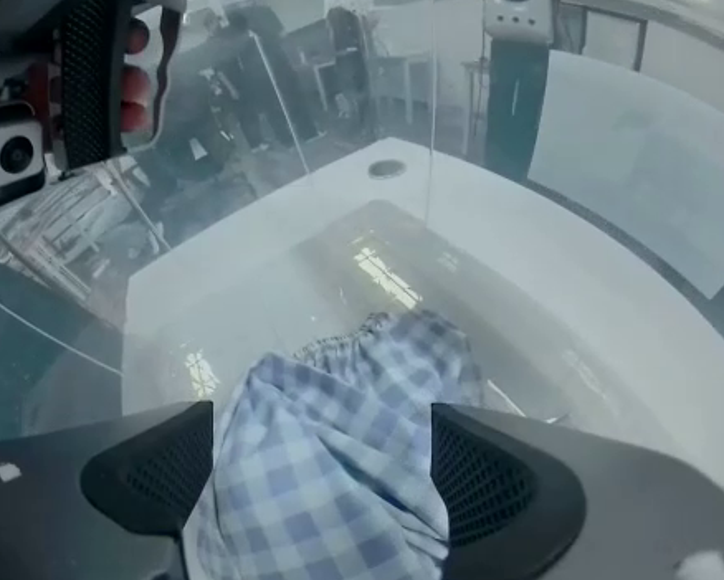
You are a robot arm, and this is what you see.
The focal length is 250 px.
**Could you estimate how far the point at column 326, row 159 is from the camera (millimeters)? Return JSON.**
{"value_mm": 463}

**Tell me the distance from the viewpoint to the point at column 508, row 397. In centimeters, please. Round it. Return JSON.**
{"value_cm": 17}

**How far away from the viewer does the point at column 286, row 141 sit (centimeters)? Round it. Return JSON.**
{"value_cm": 40}

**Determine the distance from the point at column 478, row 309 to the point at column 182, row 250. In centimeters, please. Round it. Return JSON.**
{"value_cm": 44}

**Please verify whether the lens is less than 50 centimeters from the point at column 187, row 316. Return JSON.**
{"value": true}

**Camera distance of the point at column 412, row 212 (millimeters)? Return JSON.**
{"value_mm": 323}

